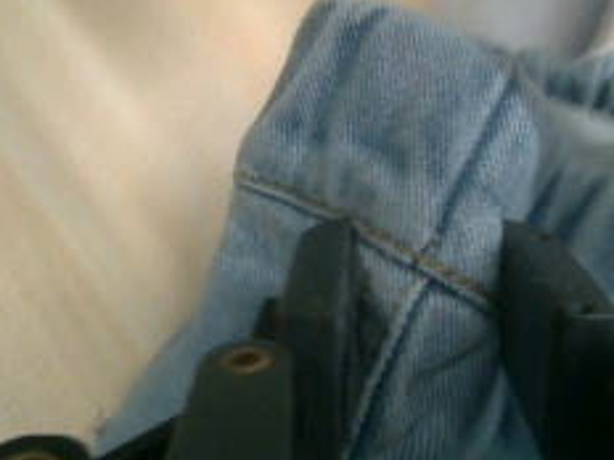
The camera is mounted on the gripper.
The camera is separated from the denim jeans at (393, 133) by 0.107 meters.
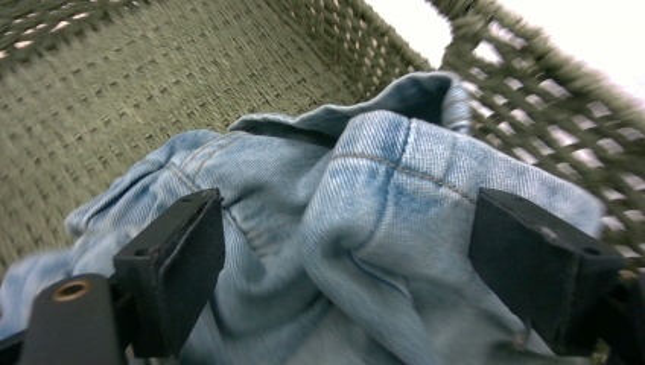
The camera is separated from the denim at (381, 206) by 0.091 meters.
